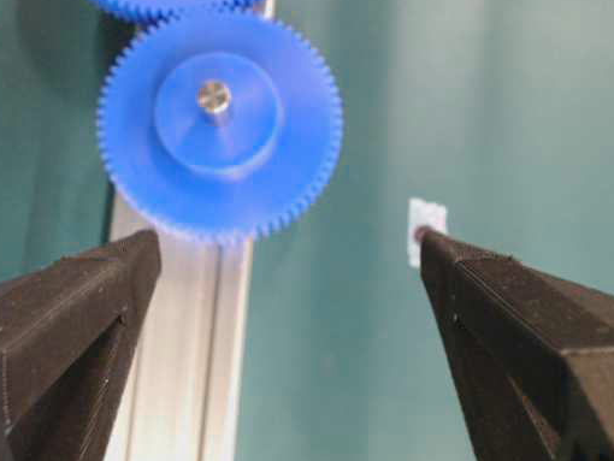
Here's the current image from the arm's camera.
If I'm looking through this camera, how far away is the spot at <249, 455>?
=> 33 cm
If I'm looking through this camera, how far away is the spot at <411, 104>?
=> 38 cm
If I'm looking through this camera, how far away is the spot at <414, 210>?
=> 36 cm
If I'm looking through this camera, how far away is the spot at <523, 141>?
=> 38 cm
